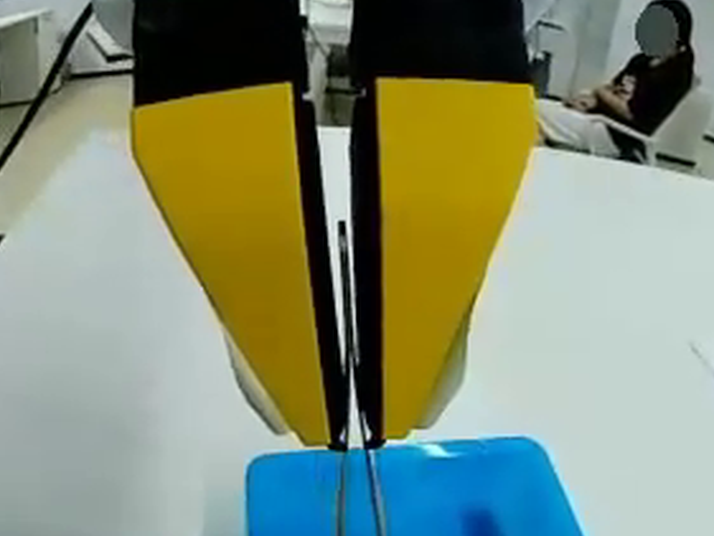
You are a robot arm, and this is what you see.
Looking at point (x=285, y=466) and point (x=49, y=369), the one further back is point (x=49, y=369).
How much farther point (x=67, y=344) is than point (x=232, y=519) from the camera: 85 mm.
Measured from the camera, the farther of point (x=519, y=524) and point (x=57, y=1) is point (x=57, y=1).
The photo places point (x=590, y=318) at a depth of 385 mm.
